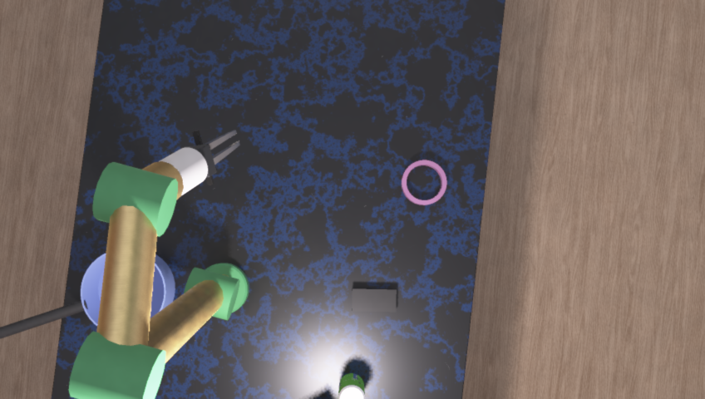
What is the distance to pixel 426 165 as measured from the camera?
163.4 cm

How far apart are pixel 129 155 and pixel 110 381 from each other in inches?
32.76

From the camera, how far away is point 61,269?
7.419 ft

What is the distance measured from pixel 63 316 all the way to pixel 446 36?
979mm

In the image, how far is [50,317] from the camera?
1525 millimetres

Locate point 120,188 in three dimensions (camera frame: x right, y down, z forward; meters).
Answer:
(-0.305, -0.015, 1.013)

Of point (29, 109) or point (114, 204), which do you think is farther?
point (29, 109)

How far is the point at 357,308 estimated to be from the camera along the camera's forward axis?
1606 mm

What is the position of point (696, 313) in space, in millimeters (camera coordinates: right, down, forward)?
(1009, 336, 2263)

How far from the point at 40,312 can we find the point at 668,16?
2.052m

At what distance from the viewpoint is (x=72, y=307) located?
153.4 centimetres

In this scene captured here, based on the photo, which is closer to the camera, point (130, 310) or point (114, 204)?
point (130, 310)

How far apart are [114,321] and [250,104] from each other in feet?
2.625

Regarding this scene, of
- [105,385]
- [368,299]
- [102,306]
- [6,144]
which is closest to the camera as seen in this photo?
[105,385]

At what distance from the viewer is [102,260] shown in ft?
5.171

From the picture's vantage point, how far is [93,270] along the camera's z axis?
5.154 feet

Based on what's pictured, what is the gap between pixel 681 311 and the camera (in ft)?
7.424
